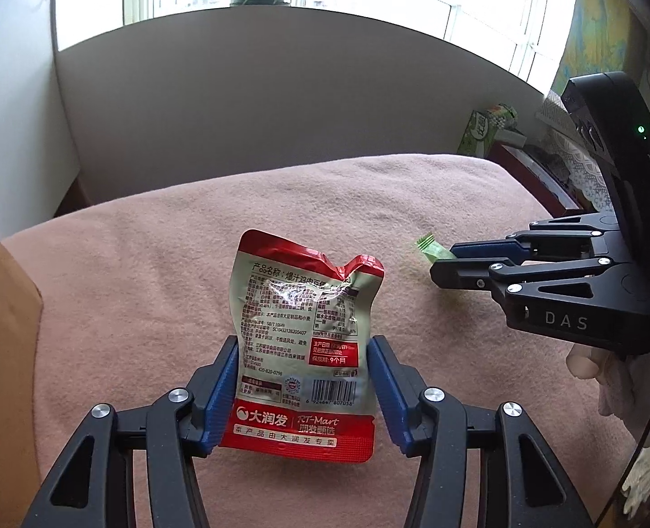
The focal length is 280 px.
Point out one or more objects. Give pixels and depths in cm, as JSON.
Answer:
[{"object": "candy", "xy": [434, 251], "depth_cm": 16.6}, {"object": "green box", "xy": [486, 128], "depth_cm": 66.1}]

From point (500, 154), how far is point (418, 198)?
2.140ft

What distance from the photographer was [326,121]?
60.4 cm

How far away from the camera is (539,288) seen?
3.60 inches

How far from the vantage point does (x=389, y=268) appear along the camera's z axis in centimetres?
18.2

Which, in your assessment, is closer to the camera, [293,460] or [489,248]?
[293,460]

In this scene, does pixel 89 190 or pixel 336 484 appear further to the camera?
pixel 89 190

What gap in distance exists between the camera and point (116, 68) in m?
0.331

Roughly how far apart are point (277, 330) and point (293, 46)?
585 millimetres

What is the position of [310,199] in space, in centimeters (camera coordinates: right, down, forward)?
(-1.1, -5.1, 21.6)

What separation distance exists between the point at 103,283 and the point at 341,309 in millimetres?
154

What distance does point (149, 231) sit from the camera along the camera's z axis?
173 millimetres

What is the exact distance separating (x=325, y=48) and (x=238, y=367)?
0.622m

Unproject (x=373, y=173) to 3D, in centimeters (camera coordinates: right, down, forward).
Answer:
(4.7, -8.6, 25.3)

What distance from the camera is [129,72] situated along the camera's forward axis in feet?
1.157

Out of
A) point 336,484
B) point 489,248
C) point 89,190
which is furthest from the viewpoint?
point 89,190

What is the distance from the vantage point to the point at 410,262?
187 millimetres

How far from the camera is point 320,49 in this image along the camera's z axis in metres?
0.464
